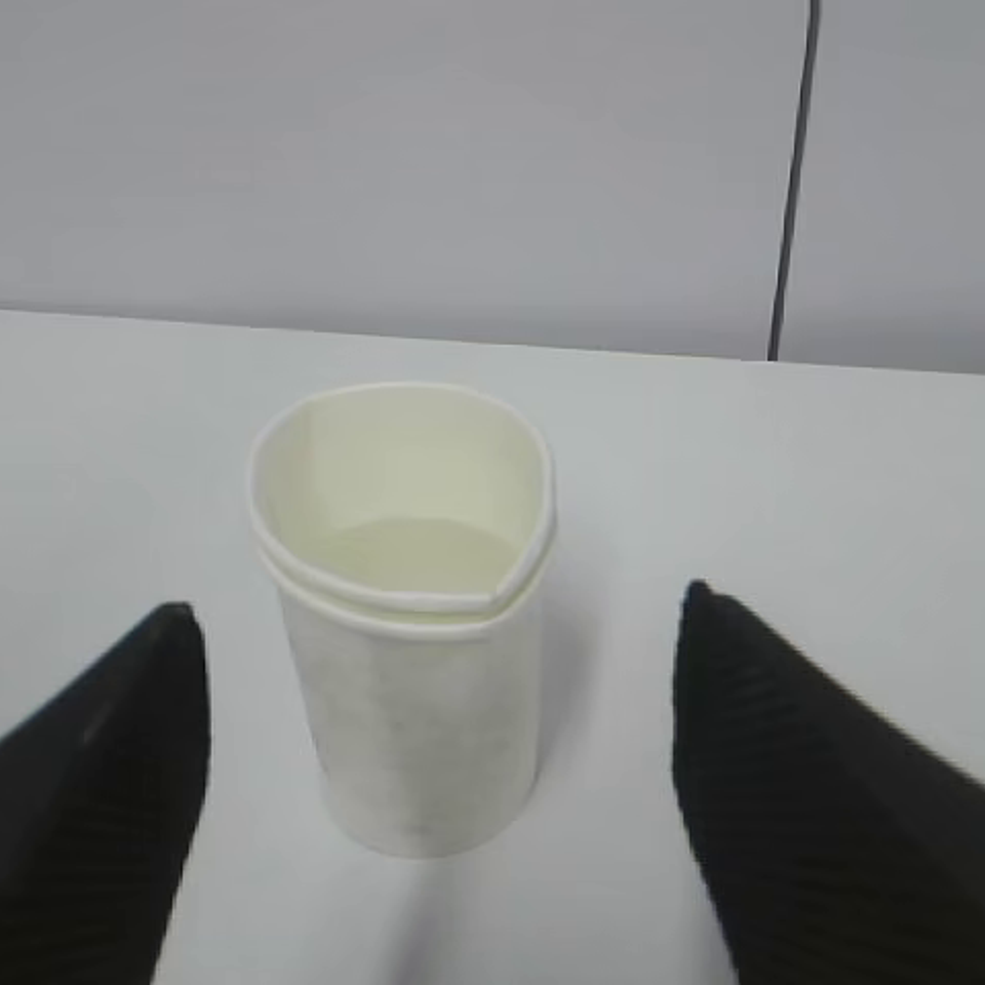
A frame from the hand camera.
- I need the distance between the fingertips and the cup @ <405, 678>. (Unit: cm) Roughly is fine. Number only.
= 7
